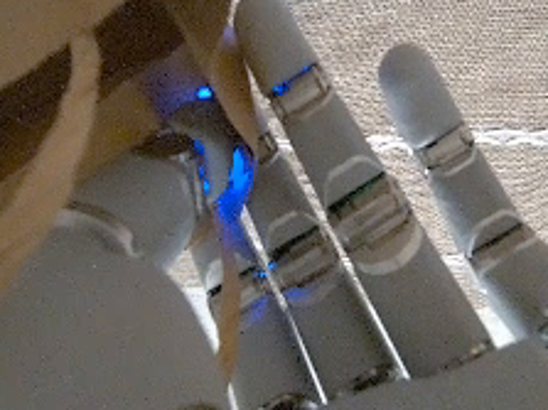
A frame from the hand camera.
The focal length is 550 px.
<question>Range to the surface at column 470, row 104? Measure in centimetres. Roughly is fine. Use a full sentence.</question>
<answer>The surface at column 470, row 104 appears at a camera distance of 37cm.</answer>
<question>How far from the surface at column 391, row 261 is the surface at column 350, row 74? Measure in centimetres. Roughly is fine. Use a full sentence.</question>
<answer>The distance from the surface at column 350, row 74 to the surface at column 391, row 261 is 30cm.</answer>
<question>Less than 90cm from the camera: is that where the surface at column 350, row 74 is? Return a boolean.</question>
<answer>true</answer>
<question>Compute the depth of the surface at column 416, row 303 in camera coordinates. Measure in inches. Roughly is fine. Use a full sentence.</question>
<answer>The range from the camera to the surface at column 416, row 303 is 4in.</answer>
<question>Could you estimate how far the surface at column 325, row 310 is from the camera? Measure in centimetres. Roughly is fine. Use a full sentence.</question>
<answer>The estimated depth of the surface at column 325, row 310 from the camera is 11cm.</answer>
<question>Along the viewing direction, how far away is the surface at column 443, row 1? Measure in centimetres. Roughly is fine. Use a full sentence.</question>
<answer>The surface at column 443, row 1 is at a depth of 34cm.</answer>
